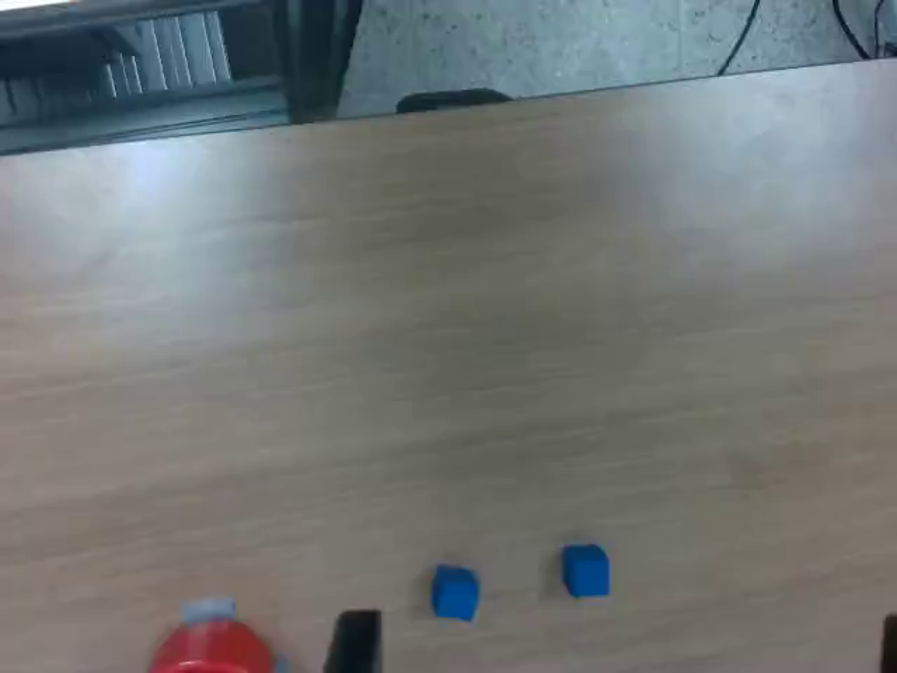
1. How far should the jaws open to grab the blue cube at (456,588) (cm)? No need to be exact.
around 3 cm
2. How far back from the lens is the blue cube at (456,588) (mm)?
around 557 mm
